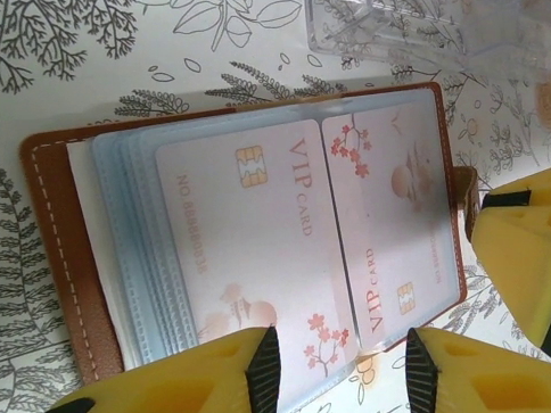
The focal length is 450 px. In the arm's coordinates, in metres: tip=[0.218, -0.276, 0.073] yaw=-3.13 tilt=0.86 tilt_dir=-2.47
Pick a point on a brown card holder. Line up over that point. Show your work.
Brown card holder: at (43, 153)
Spot straight below the gripper: (236, 310)
Gap right in the picture ≈ -0.045 m
Gap up in the picture ≈ 0.044 m
Picture right, in the arm's axes = (cos(yaw), sin(yaw)) = (cos(-3.13), sin(-3.13)) = (-1.000, -0.012)
Picture up, in the arm's axes = (-sin(yaw), cos(yaw)) = (0.012, -1.000)
Move = gap right × picture right + gap up × picture up = -0.045 × (-1.000, -0.012) + 0.044 × (0.012, -1.000) = (0.046, -0.043) m
Goal = tip + move = (0.218, -0.276) + (0.046, -0.043) = (0.264, -0.319) m
Distance to move = √(0.046² + (-0.043)²) = 0.063 m
Already lined up (within 0.02 m)? 0.063 ≥ 0.02, so no
